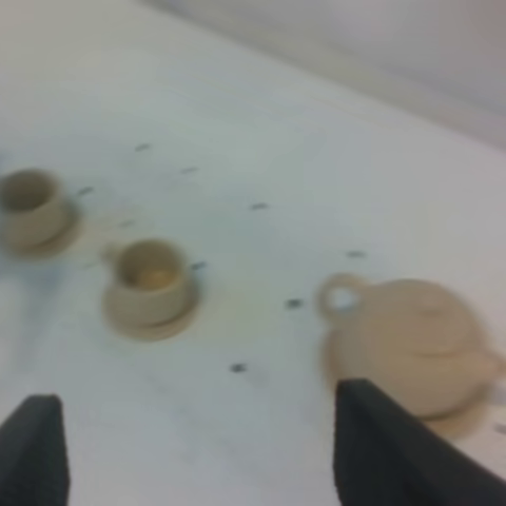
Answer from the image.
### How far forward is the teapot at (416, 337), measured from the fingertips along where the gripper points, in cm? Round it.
About 22 centimeters.

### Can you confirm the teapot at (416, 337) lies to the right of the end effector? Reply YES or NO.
YES.

